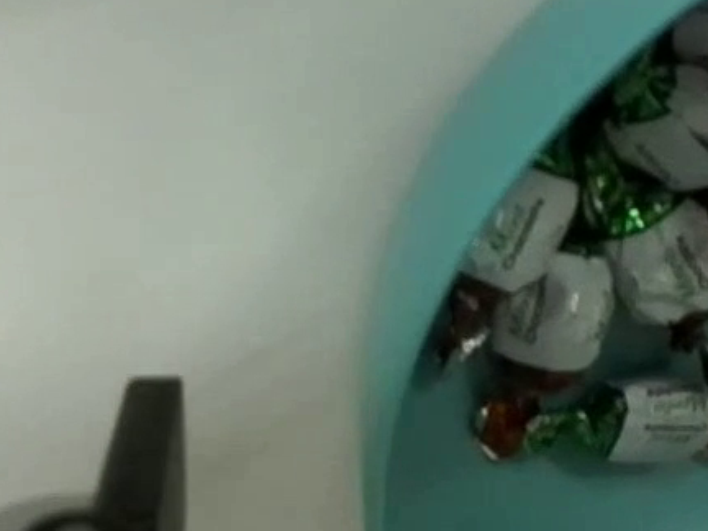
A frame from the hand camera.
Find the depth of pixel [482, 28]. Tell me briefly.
Measured from the camera, pixel [482, 28] is 20.7 cm away.

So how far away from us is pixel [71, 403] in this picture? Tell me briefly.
Judging by eye, pixel [71, 403] is 22.5 cm from the camera.

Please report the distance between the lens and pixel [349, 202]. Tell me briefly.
The camera sees pixel [349, 202] at a depth of 21.7 cm.

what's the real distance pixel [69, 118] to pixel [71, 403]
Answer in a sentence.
Measured point to point, pixel [69, 118] and pixel [71, 403] are 5.7 cm apart.

